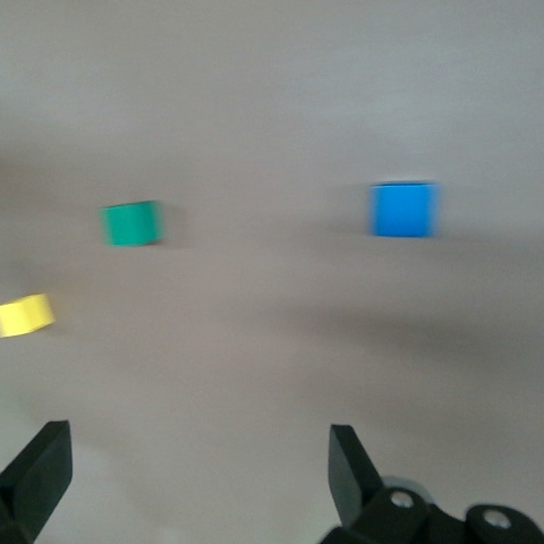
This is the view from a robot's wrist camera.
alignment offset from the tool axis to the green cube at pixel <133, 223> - 10.6 cm to the left; 7.7 cm up
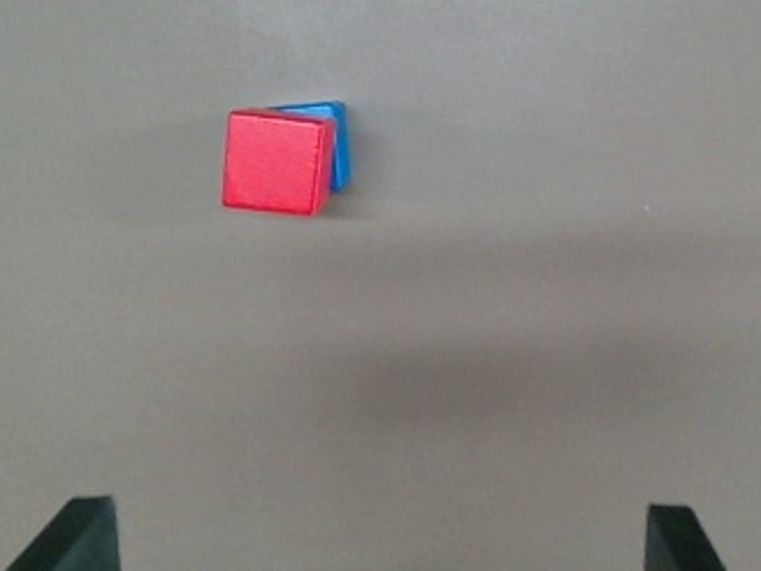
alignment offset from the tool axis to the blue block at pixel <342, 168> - 4.7 cm to the left; 3.5 cm up
